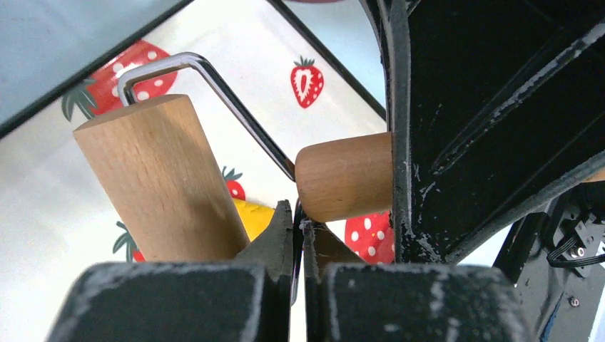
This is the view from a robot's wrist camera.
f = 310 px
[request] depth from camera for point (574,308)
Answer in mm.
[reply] 337
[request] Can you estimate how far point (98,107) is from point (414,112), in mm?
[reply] 214
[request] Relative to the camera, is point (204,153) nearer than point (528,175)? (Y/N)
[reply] N
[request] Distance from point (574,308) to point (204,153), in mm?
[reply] 434
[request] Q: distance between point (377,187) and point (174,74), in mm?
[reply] 194
